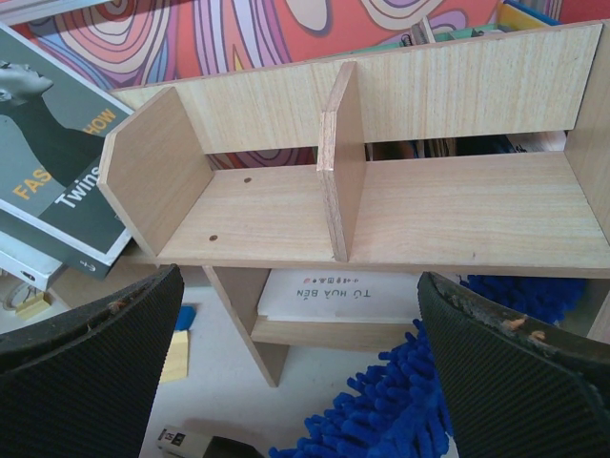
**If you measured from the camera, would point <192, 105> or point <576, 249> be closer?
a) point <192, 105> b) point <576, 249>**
b)

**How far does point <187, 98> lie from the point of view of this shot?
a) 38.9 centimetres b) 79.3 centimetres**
a)

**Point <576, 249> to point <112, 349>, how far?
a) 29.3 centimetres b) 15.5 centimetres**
a)

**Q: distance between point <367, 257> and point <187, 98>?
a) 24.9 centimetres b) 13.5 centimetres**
a)

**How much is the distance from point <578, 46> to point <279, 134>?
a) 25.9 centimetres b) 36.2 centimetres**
a)

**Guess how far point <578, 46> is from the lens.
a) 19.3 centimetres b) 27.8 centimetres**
b)

